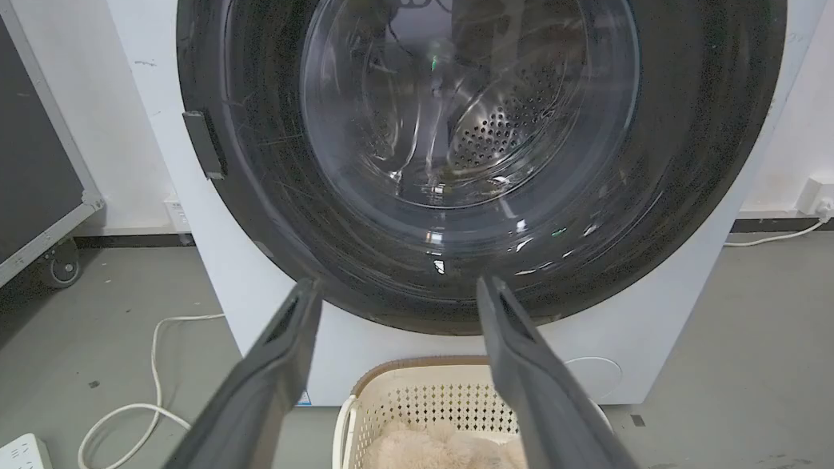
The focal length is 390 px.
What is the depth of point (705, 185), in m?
0.34
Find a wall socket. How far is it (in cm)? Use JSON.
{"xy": [824, 186], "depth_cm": 89.4}
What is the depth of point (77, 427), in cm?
66.2
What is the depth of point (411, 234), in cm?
45.4
